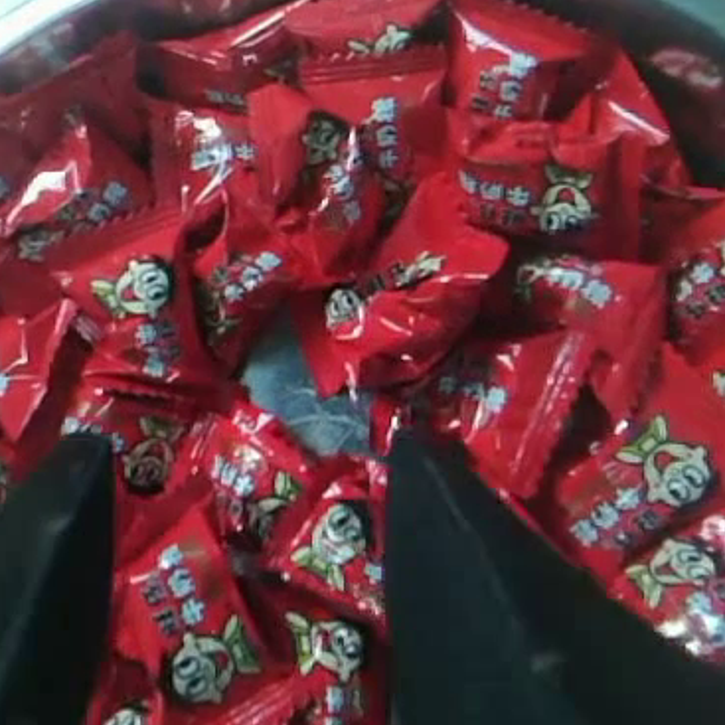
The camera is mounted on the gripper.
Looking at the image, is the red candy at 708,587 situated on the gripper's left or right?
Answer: Right.
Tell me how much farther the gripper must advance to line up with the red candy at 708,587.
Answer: 25 mm in the pointing direction.
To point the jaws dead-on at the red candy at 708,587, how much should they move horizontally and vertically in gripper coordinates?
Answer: Go 73 mm to the right and 34 mm down.
